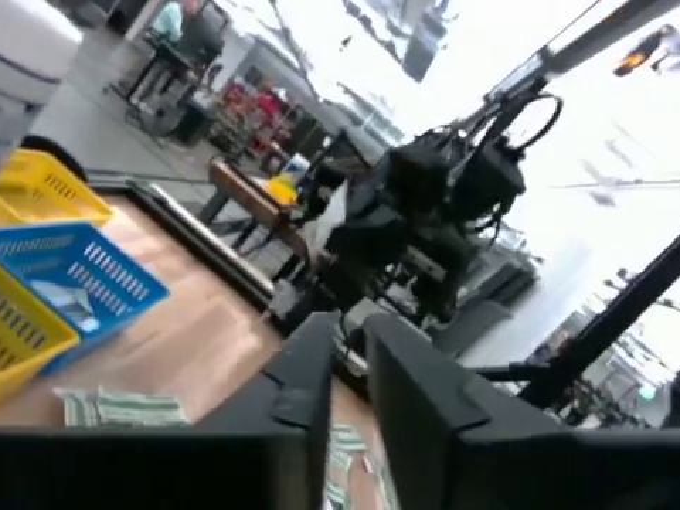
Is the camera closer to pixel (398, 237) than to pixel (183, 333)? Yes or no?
Yes.
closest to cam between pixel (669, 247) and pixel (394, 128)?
Pixel (669, 247).
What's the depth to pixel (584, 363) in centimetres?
Around 74.0 cm.
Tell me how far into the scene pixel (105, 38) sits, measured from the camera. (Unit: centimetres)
Around 510.1 cm.
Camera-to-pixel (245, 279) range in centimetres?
Around 78.2 cm.
